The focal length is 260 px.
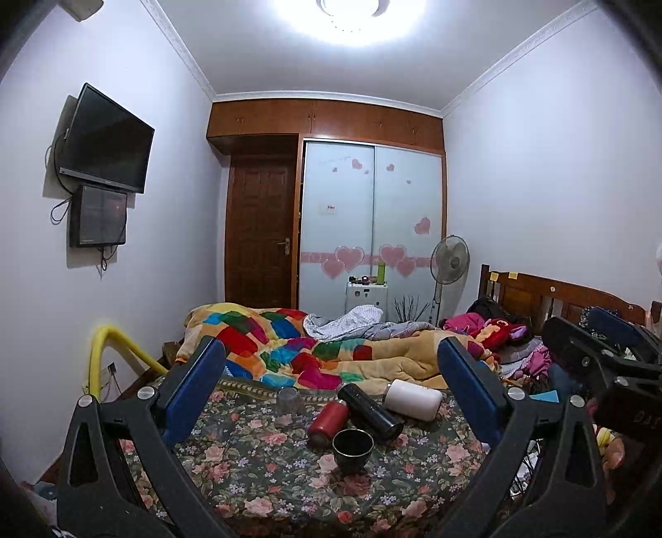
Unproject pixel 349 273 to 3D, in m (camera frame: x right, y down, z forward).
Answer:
(0.173, 0.060, 2.474)

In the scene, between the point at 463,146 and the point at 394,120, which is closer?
the point at 463,146

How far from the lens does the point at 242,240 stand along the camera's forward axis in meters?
2.947

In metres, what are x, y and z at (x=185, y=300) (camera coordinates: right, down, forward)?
(-1.347, 0.305, 2.054)

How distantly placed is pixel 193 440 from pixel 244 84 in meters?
2.765

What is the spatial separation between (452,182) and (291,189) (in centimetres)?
183.7

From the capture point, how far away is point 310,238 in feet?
7.963

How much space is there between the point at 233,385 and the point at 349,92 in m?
2.687

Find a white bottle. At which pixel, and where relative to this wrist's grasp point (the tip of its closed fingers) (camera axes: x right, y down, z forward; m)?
[413, 400], offset (0.192, 0.279, 0.387)

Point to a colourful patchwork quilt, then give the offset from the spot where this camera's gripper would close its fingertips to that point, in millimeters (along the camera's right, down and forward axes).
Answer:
(290, 344), offset (-191, 321, 999)

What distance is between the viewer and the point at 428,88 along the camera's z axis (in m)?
1.892

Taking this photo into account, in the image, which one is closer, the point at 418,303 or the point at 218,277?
the point at 418,303

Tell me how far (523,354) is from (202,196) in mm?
2978

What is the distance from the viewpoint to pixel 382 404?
1.840ft

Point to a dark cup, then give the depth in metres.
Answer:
[353,449], 0.388 metres

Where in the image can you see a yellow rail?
[98, 355]

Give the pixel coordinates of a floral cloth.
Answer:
[257,480]

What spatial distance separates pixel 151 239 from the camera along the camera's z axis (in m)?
1.482

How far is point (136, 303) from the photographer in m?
1.292

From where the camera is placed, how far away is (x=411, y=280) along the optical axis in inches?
98.60

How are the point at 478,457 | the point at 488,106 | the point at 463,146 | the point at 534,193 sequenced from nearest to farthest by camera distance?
the point at 478,457
the point at 534,193
the point at 488,106
the point at 463,146

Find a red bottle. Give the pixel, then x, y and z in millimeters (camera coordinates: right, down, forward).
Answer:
(325, 422), at (-13, 324, 459)

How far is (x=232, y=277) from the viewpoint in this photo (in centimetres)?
298.2
